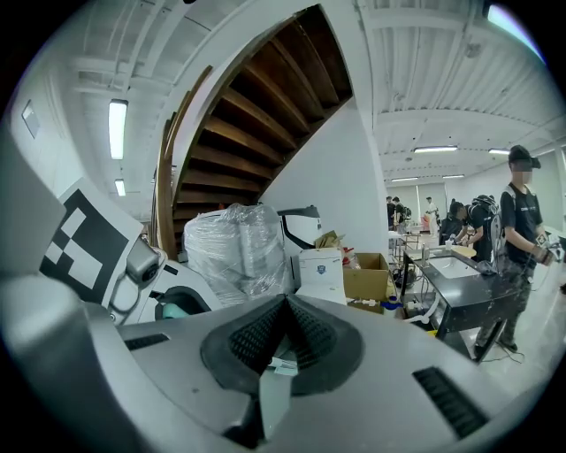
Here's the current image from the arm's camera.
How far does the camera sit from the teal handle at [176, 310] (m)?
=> 0.11
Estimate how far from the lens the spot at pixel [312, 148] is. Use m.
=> 1.68
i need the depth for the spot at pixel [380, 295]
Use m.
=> 1.02
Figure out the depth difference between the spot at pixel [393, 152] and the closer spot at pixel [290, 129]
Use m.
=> 1.52
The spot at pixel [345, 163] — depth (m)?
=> 1.55
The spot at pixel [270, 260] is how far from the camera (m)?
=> 0.90
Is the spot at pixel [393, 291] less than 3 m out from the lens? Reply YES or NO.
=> YES
